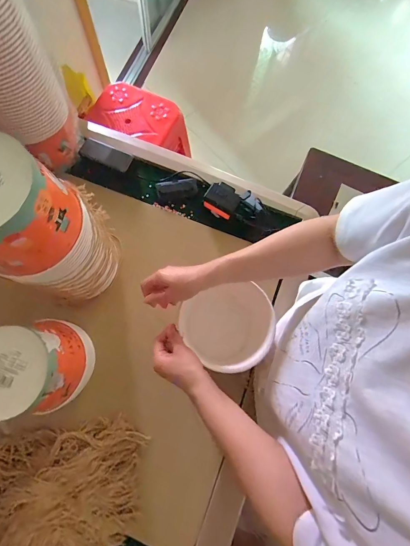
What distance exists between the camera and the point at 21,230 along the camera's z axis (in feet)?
1.057

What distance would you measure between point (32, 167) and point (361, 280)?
387mm

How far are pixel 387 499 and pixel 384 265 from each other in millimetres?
196

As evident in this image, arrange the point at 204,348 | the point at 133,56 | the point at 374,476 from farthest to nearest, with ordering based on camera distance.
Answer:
the point at 133,56 > the point at 204,348 > the point at 374,476

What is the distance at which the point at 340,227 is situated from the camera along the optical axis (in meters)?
0.420

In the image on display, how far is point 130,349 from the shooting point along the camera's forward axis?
2.238 ft

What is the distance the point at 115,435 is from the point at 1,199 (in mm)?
468

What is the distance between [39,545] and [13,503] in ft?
0.248

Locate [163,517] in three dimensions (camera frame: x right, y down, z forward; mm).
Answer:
(-77, 433, 579)

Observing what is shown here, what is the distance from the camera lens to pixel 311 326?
0.408 meters

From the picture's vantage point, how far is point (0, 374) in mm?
442

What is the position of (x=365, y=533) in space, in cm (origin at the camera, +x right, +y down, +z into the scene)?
(12.3, 20.0, 26.4)

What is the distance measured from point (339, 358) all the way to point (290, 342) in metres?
0.125

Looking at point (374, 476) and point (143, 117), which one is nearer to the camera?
point (374, 476)

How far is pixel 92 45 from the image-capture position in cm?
117.8

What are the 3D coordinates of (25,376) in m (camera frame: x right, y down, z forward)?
(-0.271, 0.153, 0.449)

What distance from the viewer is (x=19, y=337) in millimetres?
451

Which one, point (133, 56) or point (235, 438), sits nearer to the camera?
point (235, 438)

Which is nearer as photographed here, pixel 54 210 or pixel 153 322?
pixel 54 210

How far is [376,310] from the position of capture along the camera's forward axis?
0.308 m

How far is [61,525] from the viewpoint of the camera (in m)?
0.506

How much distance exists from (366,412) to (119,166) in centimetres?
65.8

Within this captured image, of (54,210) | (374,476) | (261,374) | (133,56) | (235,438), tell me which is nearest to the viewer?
(374,476)
